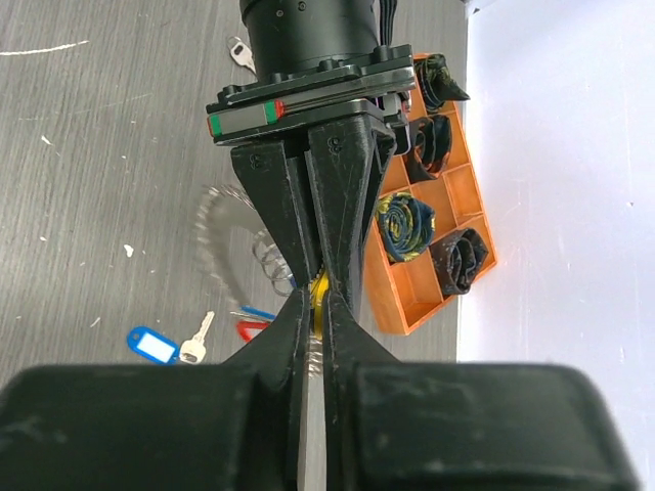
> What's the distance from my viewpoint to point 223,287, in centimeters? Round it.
40 centimeters.
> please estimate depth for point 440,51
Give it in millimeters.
Roughly 706 millimeters from the viewpoint.
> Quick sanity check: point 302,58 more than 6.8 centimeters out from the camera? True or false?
true
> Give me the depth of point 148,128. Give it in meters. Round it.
Close to 0.37 meters.
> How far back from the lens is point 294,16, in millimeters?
The depth is 154 millimeters.
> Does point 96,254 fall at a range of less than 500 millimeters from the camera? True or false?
true
